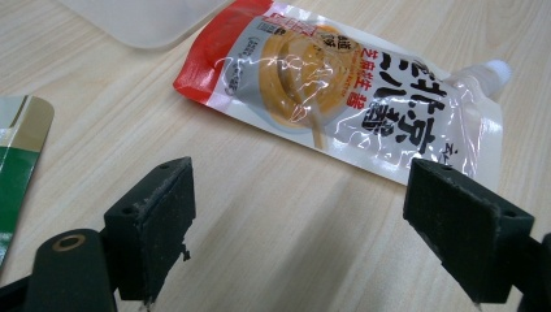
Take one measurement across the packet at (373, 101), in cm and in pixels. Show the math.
Real size ≈ 16.2 cm
Endpoints: (190, 53), (500, 135)
Size in the image = √((500 − 190)² + (135 − 53)²) = 321 px
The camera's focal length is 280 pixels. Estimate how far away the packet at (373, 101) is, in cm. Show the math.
Distance = focal length × real size ÷ size in the image = 280 × 16.2 ÷ 321 = 14.1 cm
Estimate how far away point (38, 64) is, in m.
0.150
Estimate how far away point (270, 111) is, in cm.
13.9
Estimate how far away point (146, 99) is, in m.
0.147
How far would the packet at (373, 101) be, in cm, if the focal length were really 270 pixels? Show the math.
Distance = focal length × real size ÷ size in the image = 270 × 16.2 ÷ 321 = 13.6 cm
